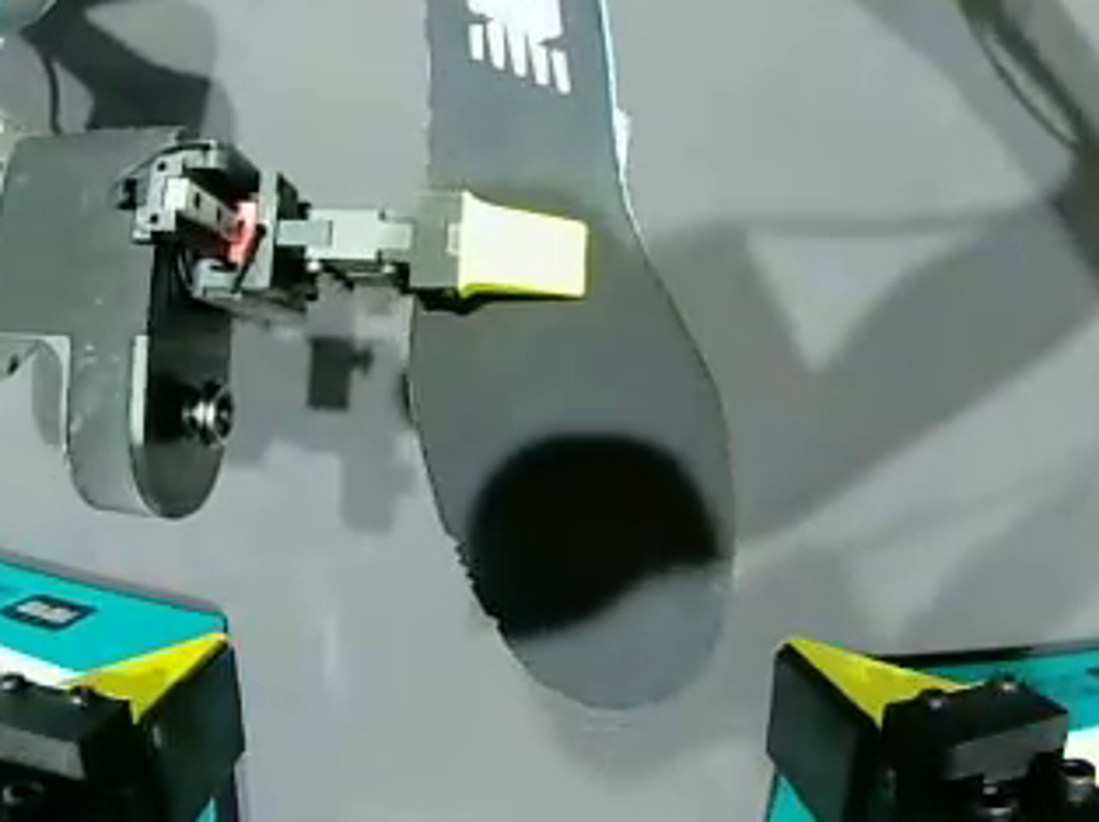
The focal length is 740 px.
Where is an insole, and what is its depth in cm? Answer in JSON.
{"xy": [572, 355], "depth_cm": 21.2}
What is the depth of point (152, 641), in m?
0.39
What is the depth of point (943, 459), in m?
0.47
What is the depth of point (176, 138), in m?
0.18
